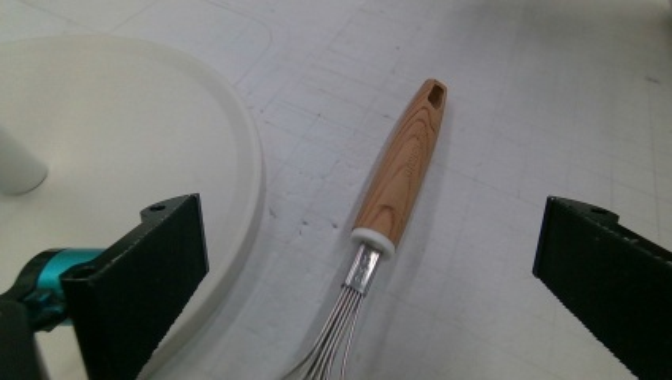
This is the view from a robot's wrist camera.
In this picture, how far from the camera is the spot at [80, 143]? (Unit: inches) ~6.4 in.
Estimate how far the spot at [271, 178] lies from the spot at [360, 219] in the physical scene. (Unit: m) ~0.057 m.
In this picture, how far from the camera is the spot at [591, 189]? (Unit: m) ~0.193 m.
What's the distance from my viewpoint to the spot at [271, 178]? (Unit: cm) ~17.6 cm.
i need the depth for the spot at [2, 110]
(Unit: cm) ~16.9 cm.
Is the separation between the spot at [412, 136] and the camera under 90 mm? Nope.
